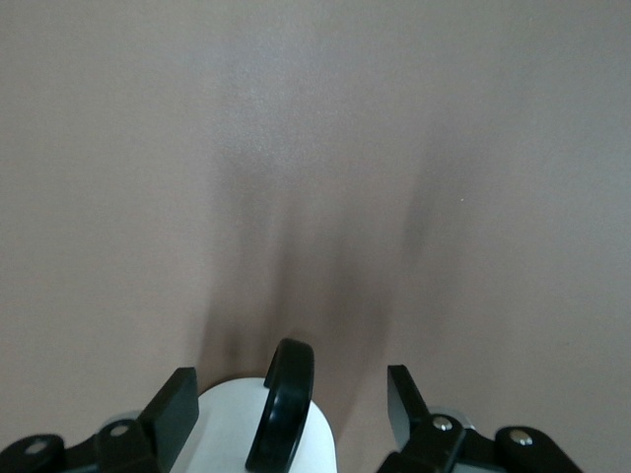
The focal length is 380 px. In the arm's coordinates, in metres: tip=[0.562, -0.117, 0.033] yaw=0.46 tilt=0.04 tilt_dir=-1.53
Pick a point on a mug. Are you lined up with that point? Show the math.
Mug: at (261, 425)
Where the gripper would land: (292, 376)
Error right in the picture ≈ -0.010 m
Error up in the picture ≈ -0.006 m
Picture right, in the arm's axes = (cos(yaw), sin(yaw)) = (cos(0.46), sin(0.46)) = (0.896, 0.444)
Picture up, in the arm's axes = (-sin(yaw), cos(yaw)) = (-0.444, 0.896)
Move = error right × picture right + error up × picture up = -0.010 × (0.896, 0.444) + (-0.006) × (-0.444, 0.896) = (-0.006, -0.010) m
New position = tip + move = (0.562, -0.117) + (-0.006, -0.010) = (0.556, -0.127) m
Length of the move = √((-0.006)² + (-0.010)²) = 0.012 m
Lined up (within 0.02 m)? 0.012 < 0.02, so yes
